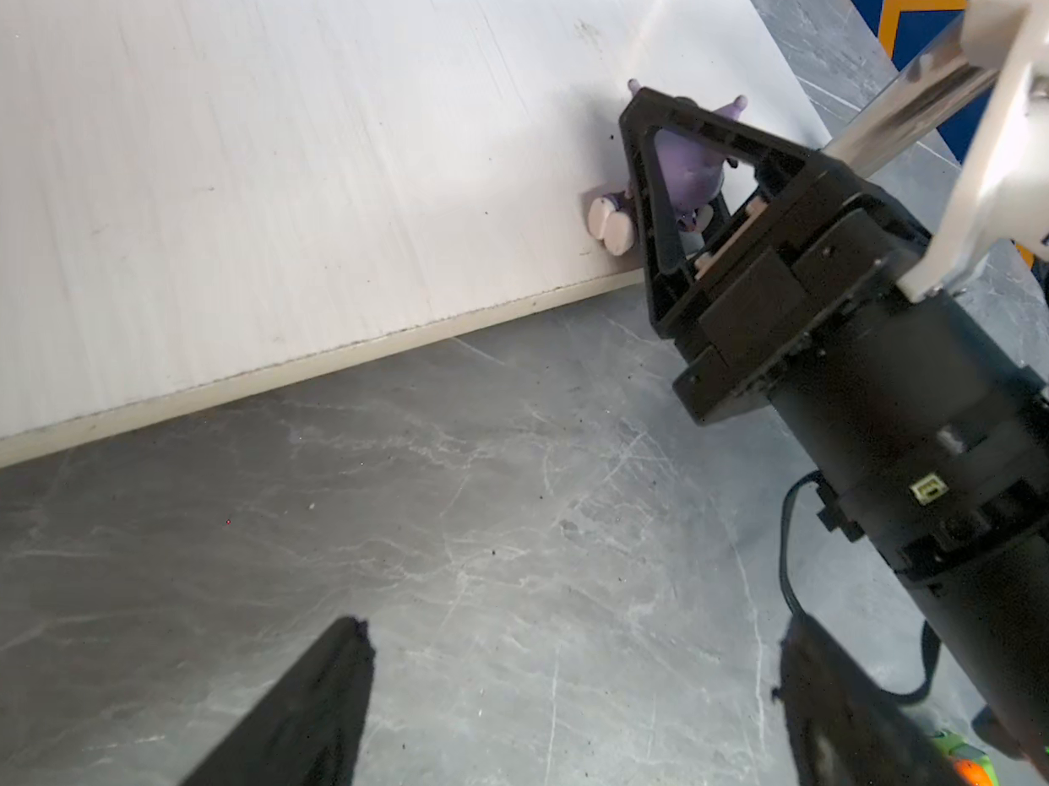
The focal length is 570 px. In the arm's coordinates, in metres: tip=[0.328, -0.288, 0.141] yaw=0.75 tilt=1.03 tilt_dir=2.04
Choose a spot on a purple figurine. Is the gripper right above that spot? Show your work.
Purple figurine: at (690, 166)
Where the gripper would land: (426, 650)
Error right in the image ≈ 0.063 m
Error up in the image ≈ 0.152 m
Image right, in the arm's axes = (cos(yaw), sin(yaw)) = (cos(0.75), sin(0.75)) = (0.732, 0.682)
Image up, in the arm's axes = (-sin(yaw), cos(yaw)) = (-0.682, 0.732)
Move = error right * image right + error up * image up = 0.063 * (0.732, 0.682) + 0.152 * (-0.682, 0.732) = (-0.058, 0.154) m
Target = tip + move = (0.328, -0.288) + (-0.058, 0.154) = (0.270, -0.134) m
Length of the move = sqrt((-0.058)^2 + 0.154^2) = 0.165 m
Lined up (within 0.02 m)? 0.165 >= 0.02, so no
